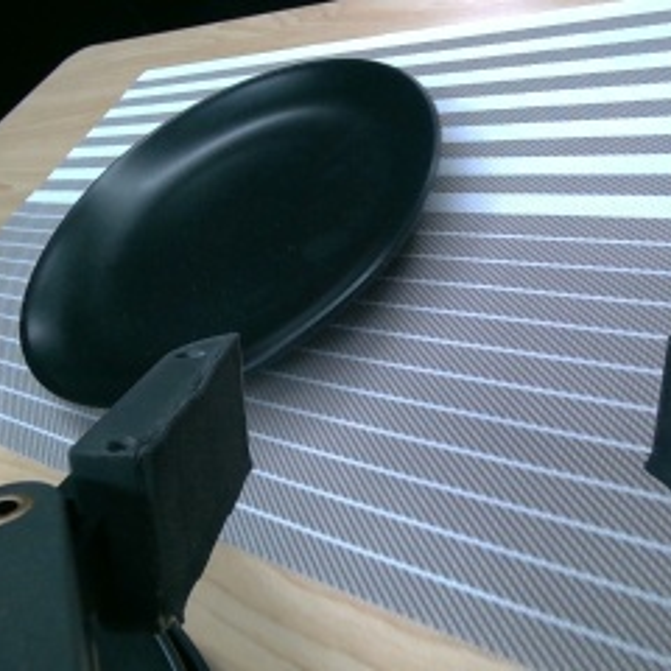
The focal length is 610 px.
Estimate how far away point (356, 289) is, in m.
0.21
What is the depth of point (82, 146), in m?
0.45
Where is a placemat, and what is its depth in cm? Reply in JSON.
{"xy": [454, 493], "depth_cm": 18.2}
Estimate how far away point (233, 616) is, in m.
0.18
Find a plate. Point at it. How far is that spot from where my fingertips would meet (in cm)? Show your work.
Where the fingertips would meet: pixel (449, 370), depth ≈ 11.2 cm
Plate: pixel (239, 225), depth ≈ 29.8 cm
Ahead = object depth − fingertip depth = 29.8 − 11.2 = 18.6 cm
Right of the fingertips ≈ -8.8 cm
Down from the fingertips ≈ -6.0 cm
Distance = √(ahead² + right² + down²) = √(18.6² + (-8.8)² + (-6.0)²) = 21.4 cm
